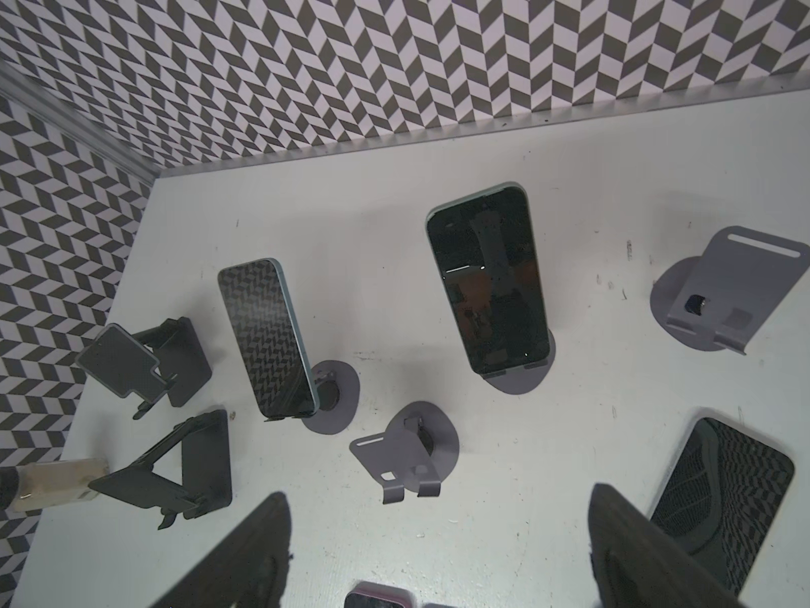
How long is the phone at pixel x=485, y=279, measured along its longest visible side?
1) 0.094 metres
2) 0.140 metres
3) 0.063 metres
2
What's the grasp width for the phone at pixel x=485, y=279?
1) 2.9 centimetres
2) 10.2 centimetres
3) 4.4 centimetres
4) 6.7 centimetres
4
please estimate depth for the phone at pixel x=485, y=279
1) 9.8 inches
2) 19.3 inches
1
